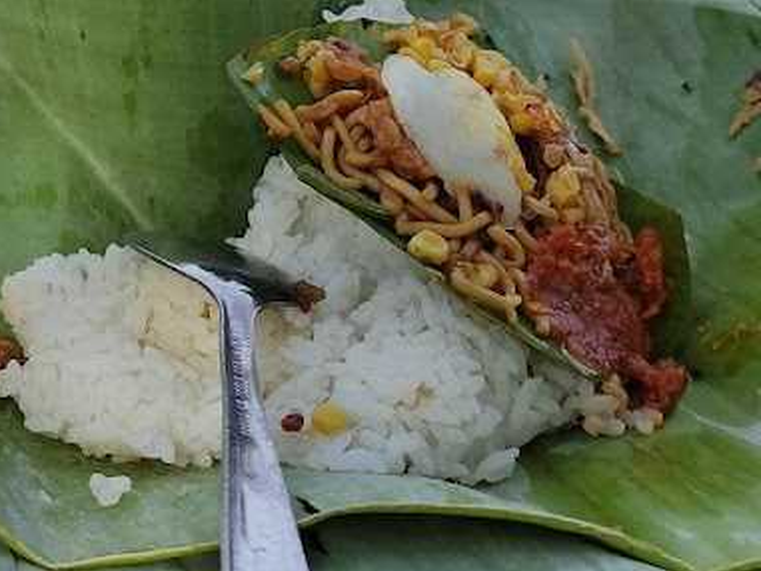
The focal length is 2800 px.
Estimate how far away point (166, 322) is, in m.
0.775
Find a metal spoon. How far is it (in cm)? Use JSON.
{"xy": [260, 536], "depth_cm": 63.7}
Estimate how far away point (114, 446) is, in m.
0.741
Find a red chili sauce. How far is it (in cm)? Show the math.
Pixel: (606, 302)
Endpoints: (558, 226), (674, 408)
Apparent size = √((674 - 558)² + (408 - 226)²) = 216 px
Physical size ≈ 6.1 cm
Depth = focal length · physical size / apparent size = 2800 · 6.1 / 216 = 79.1 cm
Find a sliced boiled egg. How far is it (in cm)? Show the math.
Pixel: (458, 130)
Endpoints: (388, 54), (520, 202)
Apparent size = √((520 - 388)² + (202 - 54)²) = 198 px
Physical size ≈ 5.6 cm
Depth = focal length · physical size / apparent size = 2800 · 5.6 / 198 = 79.2 cm
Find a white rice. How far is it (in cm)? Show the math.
Pixel: (318, 358)
Endpoints: (14, 330), (606, 398)
Apparent size = √((606 - 14)² + (398 - 330)²) = 596 px
Physical size ≈ 16.3 cm
Depth = focal length · physical size / apparent size = 2800 · 16.3 / 596 = 76.6 cm
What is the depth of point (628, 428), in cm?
77.1
